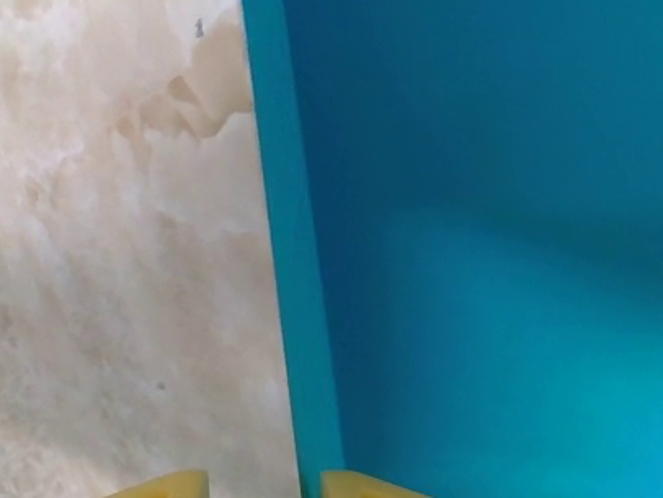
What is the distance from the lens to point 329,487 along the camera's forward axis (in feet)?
0.272

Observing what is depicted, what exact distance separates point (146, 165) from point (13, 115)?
0.337 ft

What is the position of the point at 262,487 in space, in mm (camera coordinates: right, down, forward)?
(-24, 82, 217)

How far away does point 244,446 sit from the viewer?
0.715ft

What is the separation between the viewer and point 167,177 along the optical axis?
0.205m

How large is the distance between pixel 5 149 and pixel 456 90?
0.237 meters

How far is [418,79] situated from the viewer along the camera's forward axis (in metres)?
0.133

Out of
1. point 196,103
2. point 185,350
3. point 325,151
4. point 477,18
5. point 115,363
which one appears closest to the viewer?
point 477,18

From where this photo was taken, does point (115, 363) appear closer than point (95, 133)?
No

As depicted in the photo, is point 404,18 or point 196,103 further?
point 196,103

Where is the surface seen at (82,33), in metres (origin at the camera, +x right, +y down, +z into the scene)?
(-0.086, -0.075, 0.215)

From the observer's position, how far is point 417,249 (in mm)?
144

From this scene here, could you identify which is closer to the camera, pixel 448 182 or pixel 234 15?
pixel 448 182

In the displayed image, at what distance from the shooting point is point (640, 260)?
0.116 meters

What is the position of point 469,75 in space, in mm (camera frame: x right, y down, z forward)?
(26, -33, 126)

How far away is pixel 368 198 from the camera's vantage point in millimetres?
148

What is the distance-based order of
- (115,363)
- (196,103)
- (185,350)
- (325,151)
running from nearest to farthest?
(325,151), (196,103), (185,350), (115,363)

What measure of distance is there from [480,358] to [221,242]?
3.49 inches

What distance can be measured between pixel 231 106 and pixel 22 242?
0.182 m

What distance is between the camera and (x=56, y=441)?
0.349 metres

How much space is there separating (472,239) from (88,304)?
0.630ft

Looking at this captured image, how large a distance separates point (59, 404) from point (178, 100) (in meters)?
0.213

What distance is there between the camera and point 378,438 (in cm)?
16.5
